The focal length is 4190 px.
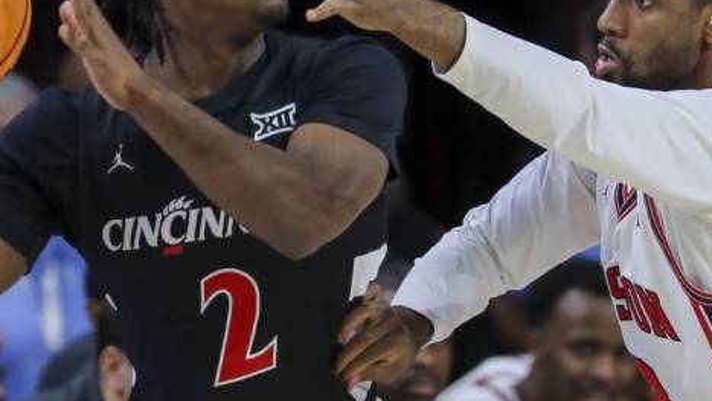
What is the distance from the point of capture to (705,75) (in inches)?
331

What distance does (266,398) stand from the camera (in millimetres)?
8241

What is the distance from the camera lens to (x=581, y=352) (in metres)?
13.4

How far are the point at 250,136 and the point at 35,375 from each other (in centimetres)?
574

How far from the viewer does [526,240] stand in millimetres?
9140

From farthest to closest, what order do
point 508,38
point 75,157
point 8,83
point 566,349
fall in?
point 8,83, point 566,349, point 75,157, point 508,38

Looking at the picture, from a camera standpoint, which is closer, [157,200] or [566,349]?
[157,200]

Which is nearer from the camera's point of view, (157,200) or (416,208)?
(157,200)

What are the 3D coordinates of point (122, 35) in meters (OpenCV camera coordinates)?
(-0.51, -0.36, 9.18)

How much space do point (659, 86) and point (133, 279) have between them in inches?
44.1

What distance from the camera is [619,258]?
845cm

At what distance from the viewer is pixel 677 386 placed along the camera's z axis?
328 inches

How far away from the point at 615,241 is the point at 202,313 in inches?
35.0

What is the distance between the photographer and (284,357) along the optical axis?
826 cm

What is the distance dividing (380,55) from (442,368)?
463 centimetres

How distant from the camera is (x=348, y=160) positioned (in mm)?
7891

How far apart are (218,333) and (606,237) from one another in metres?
0.92

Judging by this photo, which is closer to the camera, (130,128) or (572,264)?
(130,128)

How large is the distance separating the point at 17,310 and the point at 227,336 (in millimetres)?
5809

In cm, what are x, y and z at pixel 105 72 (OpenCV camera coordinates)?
(-44, -22, 735)

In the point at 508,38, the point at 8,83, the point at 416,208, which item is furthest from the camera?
the point at 416,208

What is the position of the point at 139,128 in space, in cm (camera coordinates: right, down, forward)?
(-44, -14, 845)

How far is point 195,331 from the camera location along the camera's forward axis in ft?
27.1
